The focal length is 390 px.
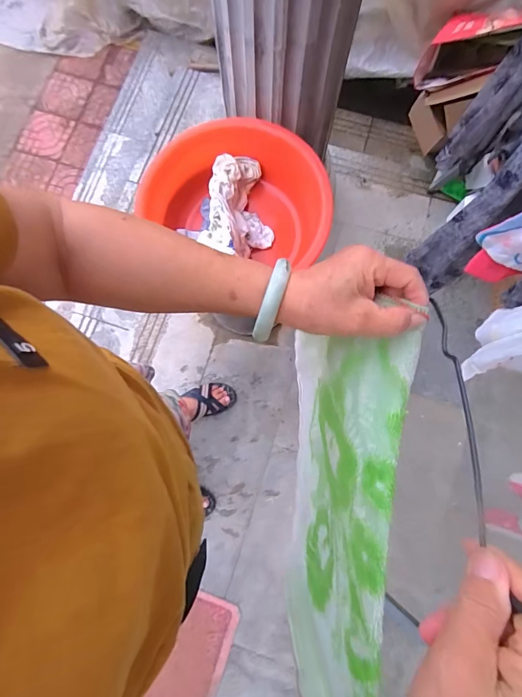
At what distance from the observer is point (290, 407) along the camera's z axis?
131.0 cm

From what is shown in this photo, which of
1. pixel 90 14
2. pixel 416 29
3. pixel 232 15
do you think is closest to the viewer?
pixel 232 15

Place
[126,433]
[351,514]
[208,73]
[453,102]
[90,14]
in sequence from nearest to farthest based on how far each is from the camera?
[126,433], [351,514], [453,102], [208,73], [90,14]

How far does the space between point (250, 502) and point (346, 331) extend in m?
1.08

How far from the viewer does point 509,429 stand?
1.26 metres

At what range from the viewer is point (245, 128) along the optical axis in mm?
821

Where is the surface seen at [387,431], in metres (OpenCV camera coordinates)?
(0.110, 0.071, 0.340)

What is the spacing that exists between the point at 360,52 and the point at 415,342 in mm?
1530

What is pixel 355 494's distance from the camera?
1.195 feet

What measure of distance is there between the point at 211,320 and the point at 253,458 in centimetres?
48.6

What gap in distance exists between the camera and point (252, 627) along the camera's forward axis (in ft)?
3.96

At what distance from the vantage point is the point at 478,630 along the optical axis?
0.19 metres

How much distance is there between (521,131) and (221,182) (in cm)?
58.8

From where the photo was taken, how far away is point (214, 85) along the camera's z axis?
5.354 feet

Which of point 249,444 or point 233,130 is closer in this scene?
point 233,130

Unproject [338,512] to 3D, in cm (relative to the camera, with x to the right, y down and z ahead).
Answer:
(7.8, 16.4, 39.8)

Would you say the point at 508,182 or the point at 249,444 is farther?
the point at 249,444

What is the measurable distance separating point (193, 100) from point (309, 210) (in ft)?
3.60

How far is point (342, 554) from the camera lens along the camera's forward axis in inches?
15.10

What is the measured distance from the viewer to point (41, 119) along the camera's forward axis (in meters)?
1.89

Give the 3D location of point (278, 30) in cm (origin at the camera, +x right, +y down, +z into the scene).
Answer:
(3.1, -55.5, 67.6)

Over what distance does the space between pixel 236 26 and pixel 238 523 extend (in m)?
1.27

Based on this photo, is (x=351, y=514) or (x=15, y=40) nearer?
(x=351, y=514)
